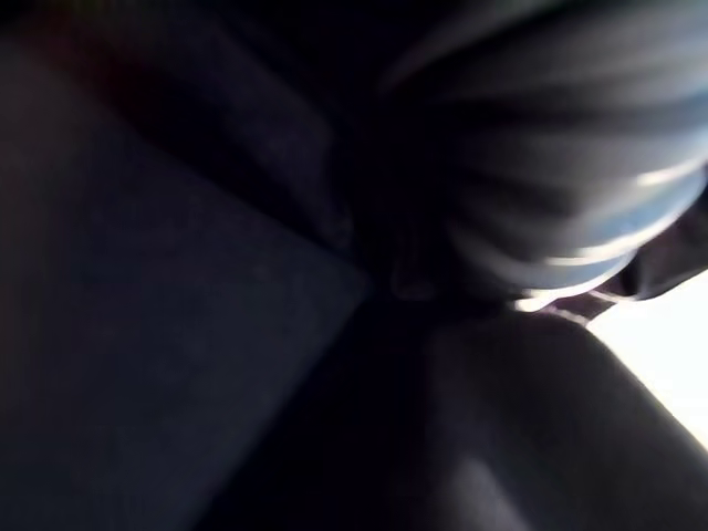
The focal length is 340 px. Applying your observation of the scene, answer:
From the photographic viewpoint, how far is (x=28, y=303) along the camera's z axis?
0.081 metres

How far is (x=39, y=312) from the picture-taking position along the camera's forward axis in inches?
3.21

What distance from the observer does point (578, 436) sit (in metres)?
0.063

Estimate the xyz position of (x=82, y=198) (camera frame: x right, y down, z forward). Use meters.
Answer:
(-0.074, -0.023, 0.091)

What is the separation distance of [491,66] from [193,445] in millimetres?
92

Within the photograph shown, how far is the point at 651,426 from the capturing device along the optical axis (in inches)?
2.43

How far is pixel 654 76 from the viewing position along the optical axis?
0.044 meters

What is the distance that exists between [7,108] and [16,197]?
2.5 cm

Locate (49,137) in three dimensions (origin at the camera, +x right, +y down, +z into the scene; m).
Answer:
(-0.083, -0.040, 0.092)

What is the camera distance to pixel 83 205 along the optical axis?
91mm

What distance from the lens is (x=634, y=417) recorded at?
64mm

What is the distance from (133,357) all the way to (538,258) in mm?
94

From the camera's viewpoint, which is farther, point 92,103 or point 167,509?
point 92,103

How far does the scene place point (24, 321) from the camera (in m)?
0.080

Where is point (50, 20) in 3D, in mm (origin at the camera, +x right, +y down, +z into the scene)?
(-83, -71, 89)

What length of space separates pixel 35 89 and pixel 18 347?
6.9 cm

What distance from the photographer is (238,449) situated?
3.01 inches

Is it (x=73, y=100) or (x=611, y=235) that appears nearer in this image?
(x=611, y=235)

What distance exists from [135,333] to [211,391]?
24mm

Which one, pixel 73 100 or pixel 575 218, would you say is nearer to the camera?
pixel 575 218

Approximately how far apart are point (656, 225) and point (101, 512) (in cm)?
11.7
